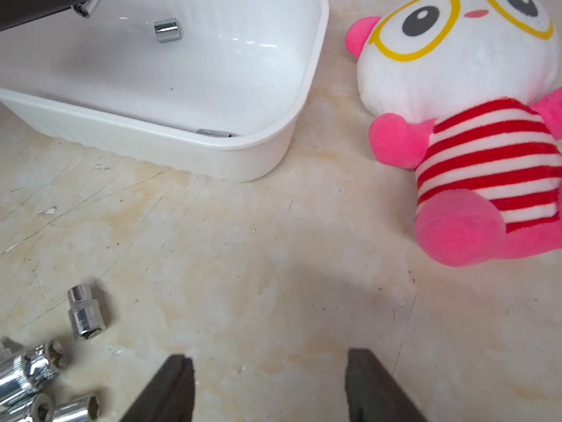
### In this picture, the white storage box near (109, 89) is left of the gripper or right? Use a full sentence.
In the photo, the white storage box near (109, 89) is found to the left of the gripper.

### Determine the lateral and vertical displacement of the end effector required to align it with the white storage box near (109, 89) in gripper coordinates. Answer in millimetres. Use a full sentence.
To center the white storage box near (109, 89) on the tool axis, the gripper moves 140 mm to the left and 40 mm up.

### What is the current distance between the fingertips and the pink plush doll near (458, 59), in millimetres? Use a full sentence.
The straight-line distance between the gripper tips and the pink plush doll near (458, 59) is 191 mm.

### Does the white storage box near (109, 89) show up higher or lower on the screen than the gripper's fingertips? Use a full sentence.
In the photo, the white storage box near (109, 89) appears higher than the gripper's fingertips.

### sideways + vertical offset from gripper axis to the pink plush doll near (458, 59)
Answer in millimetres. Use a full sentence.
To center the pink plush doll near (458, 59) on the tool axis, the gripper moves 112 mm to the right and 71 mm up.

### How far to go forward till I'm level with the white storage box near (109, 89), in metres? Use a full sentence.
Along the gripper's pointing direction, the white storage box near (109, 89) lies ahead of the fingertips by 0.230 m.

